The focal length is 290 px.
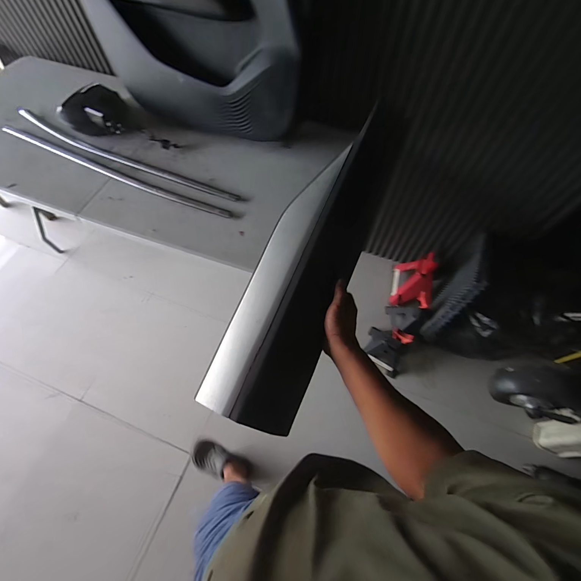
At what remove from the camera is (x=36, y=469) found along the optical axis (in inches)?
54.18

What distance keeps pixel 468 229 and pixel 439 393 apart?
31.11 inches

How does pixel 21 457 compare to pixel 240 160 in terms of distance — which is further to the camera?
pixel 21 457

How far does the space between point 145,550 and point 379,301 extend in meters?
1.49

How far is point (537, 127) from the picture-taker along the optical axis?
0.97m

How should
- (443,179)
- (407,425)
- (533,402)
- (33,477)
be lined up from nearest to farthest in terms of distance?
(407,425), (533,402), (443,179), (33,477)

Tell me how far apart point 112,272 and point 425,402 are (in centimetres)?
192.2

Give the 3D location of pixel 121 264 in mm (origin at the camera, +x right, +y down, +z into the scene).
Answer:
(-996, -153, 1703)

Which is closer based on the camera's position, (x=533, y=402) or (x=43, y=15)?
(x=533, y=402)

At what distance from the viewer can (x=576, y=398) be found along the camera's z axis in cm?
104.9

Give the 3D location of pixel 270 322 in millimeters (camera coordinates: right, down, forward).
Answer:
(-33, 54, 490)

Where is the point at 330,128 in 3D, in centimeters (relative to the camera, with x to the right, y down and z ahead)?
(14.5, -58.4, 104.0)

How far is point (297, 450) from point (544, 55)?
1437 mm

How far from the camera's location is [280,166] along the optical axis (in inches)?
40.04

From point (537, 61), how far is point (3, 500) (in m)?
2.19

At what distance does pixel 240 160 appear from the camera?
3.539ft

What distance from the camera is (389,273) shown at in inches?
64.29

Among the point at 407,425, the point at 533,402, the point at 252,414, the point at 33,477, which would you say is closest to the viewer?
the point at 407,425

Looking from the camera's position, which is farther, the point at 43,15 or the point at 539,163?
the point at 43,15

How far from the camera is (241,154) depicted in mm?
1103

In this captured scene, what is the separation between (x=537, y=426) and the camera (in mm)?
1246

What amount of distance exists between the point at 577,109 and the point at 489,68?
78.9 cm

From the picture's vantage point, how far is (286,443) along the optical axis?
1342 mm
